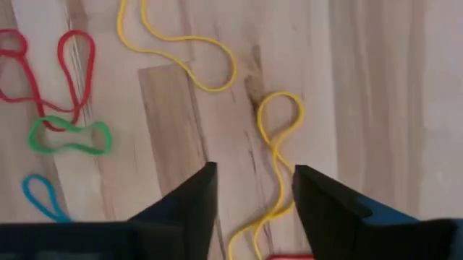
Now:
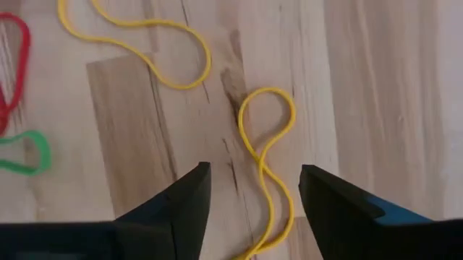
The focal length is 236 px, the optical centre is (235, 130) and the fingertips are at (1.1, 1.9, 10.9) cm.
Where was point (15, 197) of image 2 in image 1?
[85, 172]
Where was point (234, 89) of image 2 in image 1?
[255, 92]
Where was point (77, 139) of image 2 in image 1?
[131, 129]
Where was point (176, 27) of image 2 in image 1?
[209, 42]
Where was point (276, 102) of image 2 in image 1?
[288, 103]
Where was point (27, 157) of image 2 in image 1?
[93, 141]
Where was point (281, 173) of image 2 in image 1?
[290, 159]
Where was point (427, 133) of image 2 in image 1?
[410, 131]
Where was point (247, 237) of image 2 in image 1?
[261, 207]
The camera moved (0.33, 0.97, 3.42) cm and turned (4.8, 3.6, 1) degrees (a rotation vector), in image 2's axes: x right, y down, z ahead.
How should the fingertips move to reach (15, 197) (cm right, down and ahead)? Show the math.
In image 1: (85, 172)
Lens distortion: small
Without the rotation = (85, 172) rotated by (-4.8, -3.6, -1) degrees = (61, 198)
Parallax in x = 61 - 15 = 46 px
Pixels from centre = 61 - 235 = -174 px
Depth = (focal length * move right - pixels from centre * move ahead) / parallax = (236 * 0.33 - (-174) * 3.42) / 46 = (77.88 - (-595.08)) / 46 = 672.96 / 46 = 14.6 cm
Right of the camera: about -13.8 cm
Down from the camera: about 4.2 cm
Offset = (right, down, depth) - fingertips = (-13.8, 4.2, 14.6) - (1.1, 1.9, 10.9) = (-14.9, 2.3, 3.7) cm
Is that point where the fingertips would close? no
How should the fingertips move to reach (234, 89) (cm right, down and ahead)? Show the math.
In image 1: (255, 92)
Lens distortion: small
Without the rotation = (255, 92) rotated by (-4.8, -3.6, -1) degrees = (240, 112)
Parallax in y = 112 - 89 = 23 px
Pixels from centre = 112 - 130 = -18 px
Depth = (focal length * move down - pixels from centre * move ahead) / parallax = (236 * 0.97 - (-18) * 3.42) / 23 = (228.92 - (-61.56)) / 23 = 290.48 / 23 = 12.6 cm
Right of the camera = (x - centre x) * depth / focal length = (234 - 235) * 12.6 / 236 = -0.1 cm
Down from the camera = (y - centre y) * depth / focal length = (89 - 130) * 12.6 / 236 = -2.2 cm
Offset = (right, down, depth) - fingertips = (-0.1, -2.2, 12.6) - (1.1, 1.9, 10.9) = (-1.2, -4.1, 1.7) cm
Is that point where the fingertips would close? no
